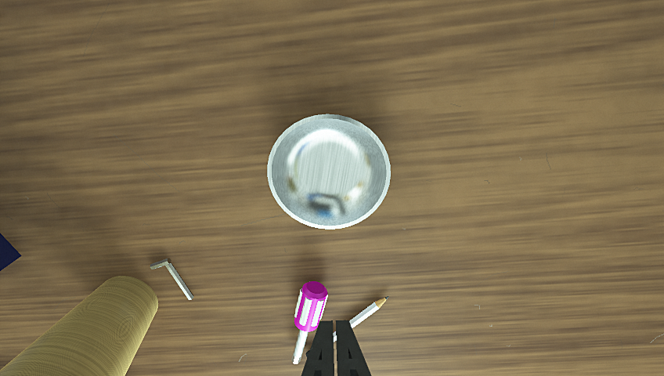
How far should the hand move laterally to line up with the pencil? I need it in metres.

right by 0.030

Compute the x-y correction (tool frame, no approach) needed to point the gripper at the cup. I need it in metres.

left by 0.173, down by 0.113

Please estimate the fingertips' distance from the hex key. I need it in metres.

0.250

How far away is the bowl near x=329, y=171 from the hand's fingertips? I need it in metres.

0.172

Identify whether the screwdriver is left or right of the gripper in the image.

left

